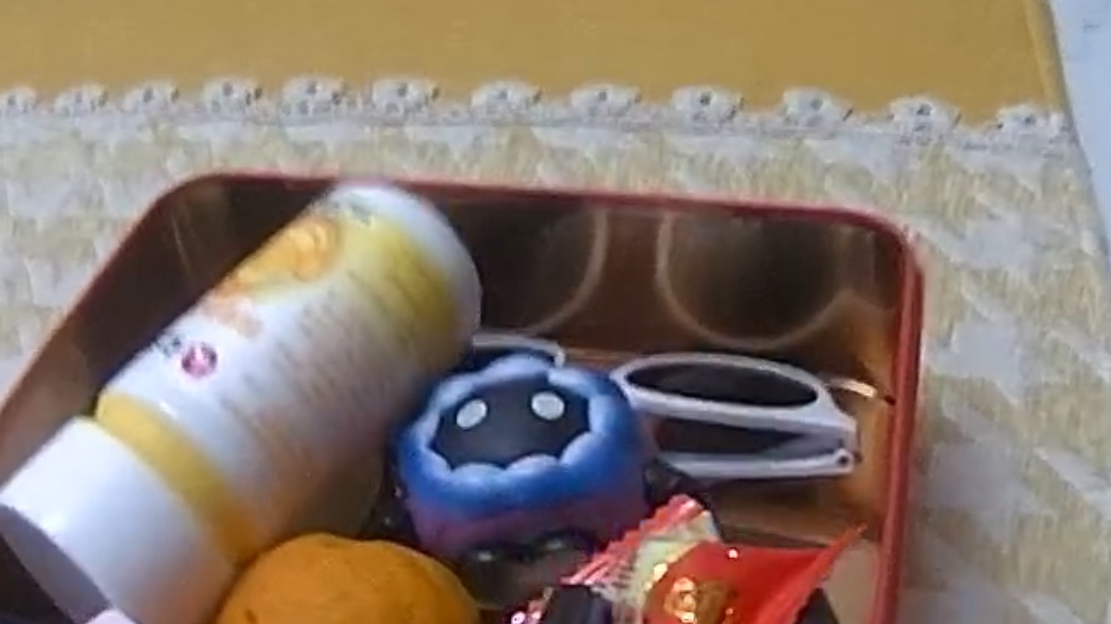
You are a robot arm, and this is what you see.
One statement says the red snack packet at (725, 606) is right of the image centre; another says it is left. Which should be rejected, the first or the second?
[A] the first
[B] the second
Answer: B
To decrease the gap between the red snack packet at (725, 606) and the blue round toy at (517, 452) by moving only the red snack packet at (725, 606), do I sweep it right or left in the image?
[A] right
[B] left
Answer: B
